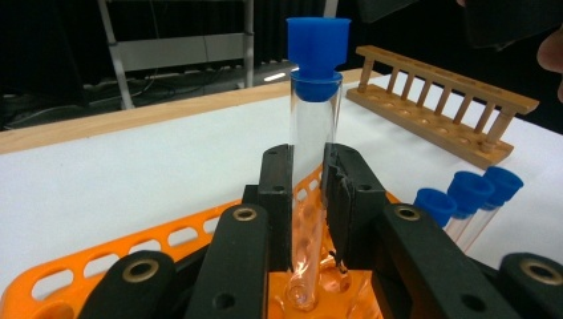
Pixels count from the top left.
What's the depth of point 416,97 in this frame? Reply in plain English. Estimated at 518 mm.
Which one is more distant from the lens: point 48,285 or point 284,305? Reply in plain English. Point 48,285.
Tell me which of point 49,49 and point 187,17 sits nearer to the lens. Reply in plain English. Point 49,49 is in front.
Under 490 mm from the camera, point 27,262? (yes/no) yes
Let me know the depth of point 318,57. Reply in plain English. Around 65 mm.
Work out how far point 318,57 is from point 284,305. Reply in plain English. Close to 126 mm.
